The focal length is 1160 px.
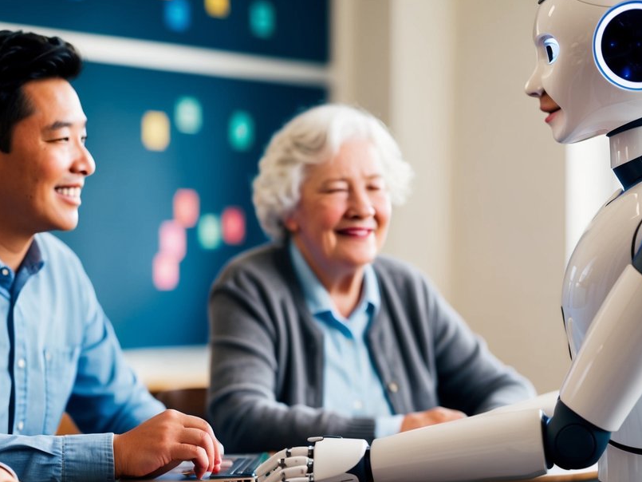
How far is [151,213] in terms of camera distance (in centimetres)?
477

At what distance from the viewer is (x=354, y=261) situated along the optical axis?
277 centimetres

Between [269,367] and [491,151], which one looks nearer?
[269,367]

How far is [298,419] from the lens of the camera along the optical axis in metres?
2.42

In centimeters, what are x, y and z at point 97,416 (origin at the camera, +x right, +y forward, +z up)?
(-47, 246, -37)

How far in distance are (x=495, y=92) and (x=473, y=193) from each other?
18.3 inches

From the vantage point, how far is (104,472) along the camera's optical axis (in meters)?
1.85

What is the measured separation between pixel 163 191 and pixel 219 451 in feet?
9.88

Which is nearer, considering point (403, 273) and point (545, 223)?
point (403, 273)

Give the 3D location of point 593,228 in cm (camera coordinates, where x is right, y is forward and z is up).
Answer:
(39, 167, 2)

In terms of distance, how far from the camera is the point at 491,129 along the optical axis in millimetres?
5233

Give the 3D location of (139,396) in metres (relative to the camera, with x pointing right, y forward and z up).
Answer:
(-0.39, 2.49, -0.33)

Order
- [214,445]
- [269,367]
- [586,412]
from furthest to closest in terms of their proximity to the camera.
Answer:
[269,367] > [214,445] > [586,412]

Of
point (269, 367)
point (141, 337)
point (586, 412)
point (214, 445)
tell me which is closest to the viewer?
point (586, 412)

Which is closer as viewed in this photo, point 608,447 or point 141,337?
point 608,447

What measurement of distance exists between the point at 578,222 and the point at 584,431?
3630mm

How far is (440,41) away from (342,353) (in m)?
2.87

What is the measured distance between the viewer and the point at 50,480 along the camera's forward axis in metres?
1.83

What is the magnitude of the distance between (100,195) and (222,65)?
84 centimetres

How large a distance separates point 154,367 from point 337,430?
2.48 metres

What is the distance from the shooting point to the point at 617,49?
1653 millimetres

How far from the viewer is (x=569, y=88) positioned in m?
1.68

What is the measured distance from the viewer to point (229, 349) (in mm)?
2635
